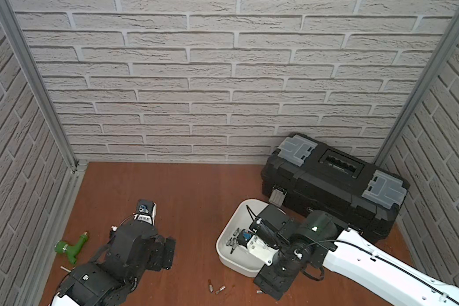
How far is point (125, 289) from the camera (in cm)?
51.8
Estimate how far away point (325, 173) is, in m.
0.969
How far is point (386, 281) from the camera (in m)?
0.456
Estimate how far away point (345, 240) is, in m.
0.504
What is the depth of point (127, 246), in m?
0.519
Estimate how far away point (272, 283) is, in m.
0.655
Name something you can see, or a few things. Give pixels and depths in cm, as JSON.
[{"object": "green toy drill", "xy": [72, 250], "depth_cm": 97.1}, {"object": "black plastic toolbox", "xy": [372, 198], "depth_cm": 90.1}]
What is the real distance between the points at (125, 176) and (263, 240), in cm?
73.5
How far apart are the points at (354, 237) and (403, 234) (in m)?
0.737
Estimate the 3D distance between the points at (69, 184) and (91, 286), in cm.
83.4
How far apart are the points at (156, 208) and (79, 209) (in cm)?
53.7
